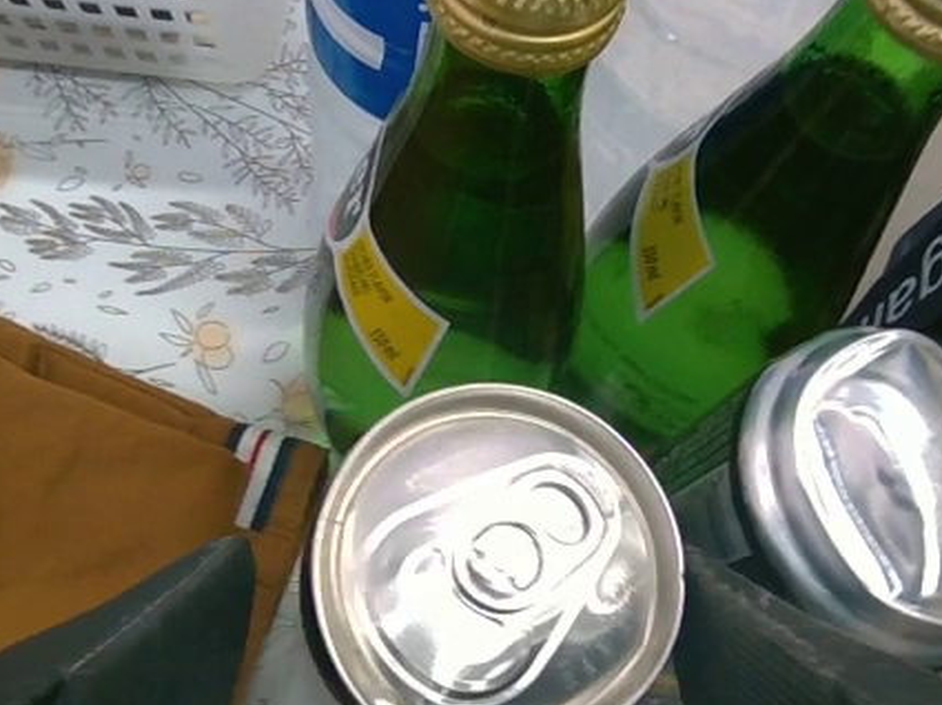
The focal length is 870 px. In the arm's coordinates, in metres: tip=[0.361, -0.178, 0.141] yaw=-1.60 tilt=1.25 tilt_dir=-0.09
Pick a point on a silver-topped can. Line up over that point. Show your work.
Silver-topped can: at (493, 566)
Going straight down, the gripper lands at: (451, 563)
Gap right in the picture ~ 0.002 m
Gap up in the picture ~ -0.006 m
Picture right, in the arm's axes = (cos(yaw), sin(yaw)) = (cos(-1.60), sin(-1.60)) = (-0.029, -1.000)
Picture up, in the arm's axes = (-sin(yaw), cos(yaw)) = (1.000, -0.029)
Move = gap right * picture right + gap up * picture up = 0.002 * (-0.029, -1.000) + (-0.006) * (1.000, -0.029) = (-0.006, -0.002) m
New position = tip + move = (0.361, -0.178) + (-0.006, -0.002) = (0.355, -0.180) m
Distance to move = sqrt((-0.006)**2 + (-0.002)**2) = 0.006 m
Already lined up (within 0.02 m)? 0.006 < 0.02, so yes
